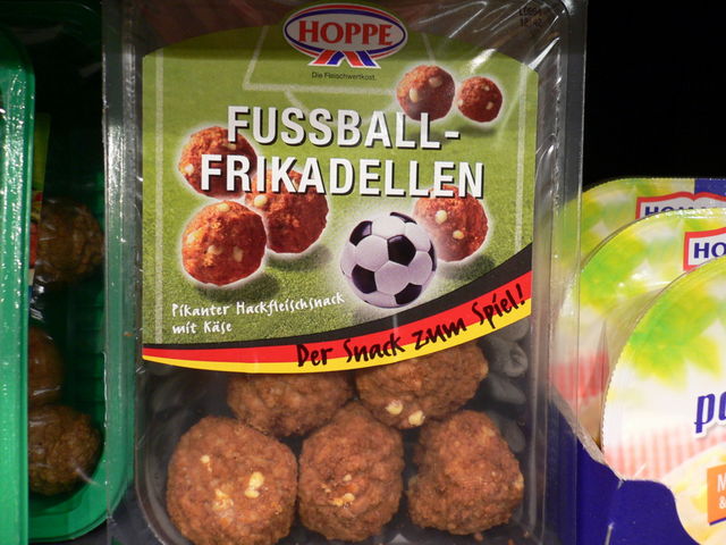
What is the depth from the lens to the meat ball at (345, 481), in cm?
25.5
